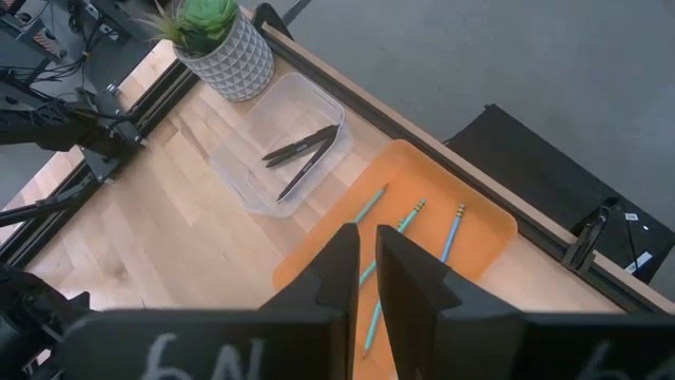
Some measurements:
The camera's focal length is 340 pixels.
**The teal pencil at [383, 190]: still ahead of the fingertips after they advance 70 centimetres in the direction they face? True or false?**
false

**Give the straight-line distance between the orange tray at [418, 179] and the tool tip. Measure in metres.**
Estimated at 0.380 metres.

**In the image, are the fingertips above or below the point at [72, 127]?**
The fingertips appear below the point at [72, 127] in the image.

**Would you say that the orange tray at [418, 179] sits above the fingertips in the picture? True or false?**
True.

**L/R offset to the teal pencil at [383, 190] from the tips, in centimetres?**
Best guess: 5.6 centimetres to the right.

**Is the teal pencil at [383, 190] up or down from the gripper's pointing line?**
For pointing at the teal pencil at [383, 190], the required vertical shift in the gripper's frame is down.

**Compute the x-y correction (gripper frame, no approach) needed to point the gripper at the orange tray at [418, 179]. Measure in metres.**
Move the gripper 0.103 metres to the right and 0.100 metres down.

